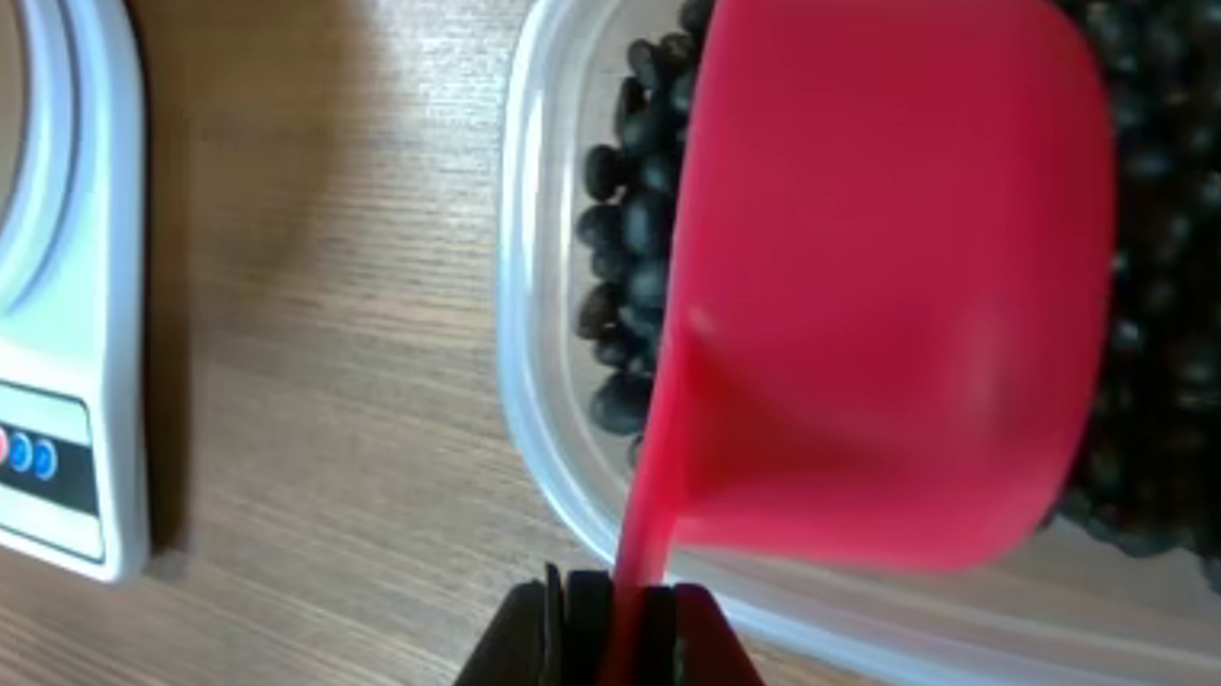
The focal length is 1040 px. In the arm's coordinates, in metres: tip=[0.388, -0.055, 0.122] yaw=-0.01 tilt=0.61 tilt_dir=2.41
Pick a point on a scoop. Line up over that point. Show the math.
Scoop: at (921, 395)
Spot straight below the gripper: (611, 636)
Error right in the image ≈ 0.019 m
Error up in the image ≈ 0.017 m
Image right, in the arm's axes = (cos(yaw), sin(yaw)) = (cos(-0.01), sin(-0.01)) = (1.000, -0.010)
Image up, in the arm's axes = (-sin(yaw), cos(yaw)) = (0.010, 1.000)
Move = error right × image right + error up × image up = 0.019 × (1.000, -0.010) + 0.017 × (0.010, 1.000) = (0.019, 0.017) m
Goal = tip + move = (0.388, -0.055) + (0.019, 0.017) = (0.407, -0.038) m
Length of the move = √(0.019² + 0.017²) = 0.025 m
Lined up already (within 0.02 m)? 0.025 ≥ 0.02, so no
